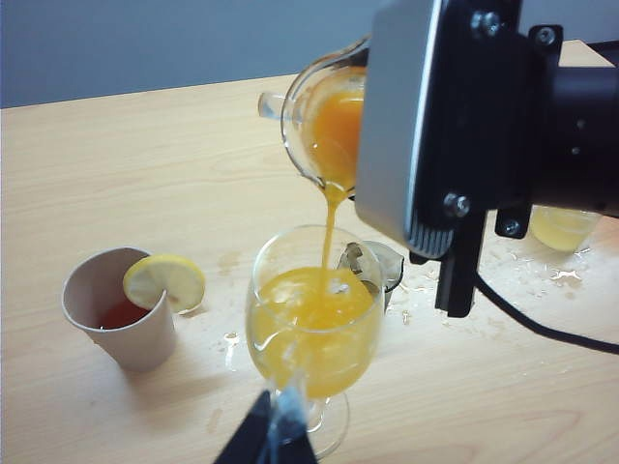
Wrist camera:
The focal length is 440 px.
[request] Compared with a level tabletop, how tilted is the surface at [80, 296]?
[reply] About 83 degrees
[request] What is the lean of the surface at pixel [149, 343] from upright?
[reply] About 8 degrees
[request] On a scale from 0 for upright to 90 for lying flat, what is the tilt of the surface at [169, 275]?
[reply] About 21 degrees
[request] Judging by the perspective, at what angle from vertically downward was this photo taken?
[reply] About 40 degrees
